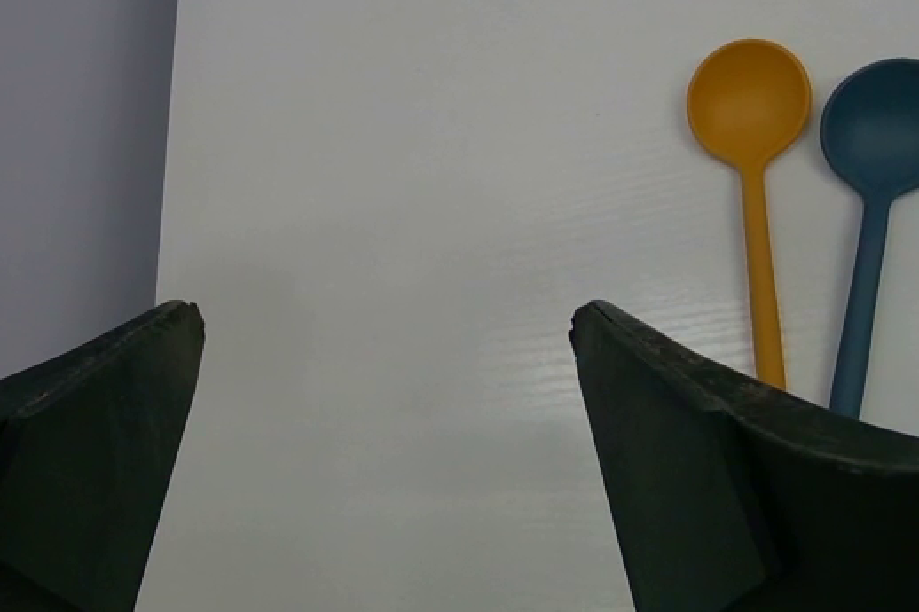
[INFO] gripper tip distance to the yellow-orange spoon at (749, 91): 18.0 cm
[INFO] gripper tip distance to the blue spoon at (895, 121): 19.4 cm
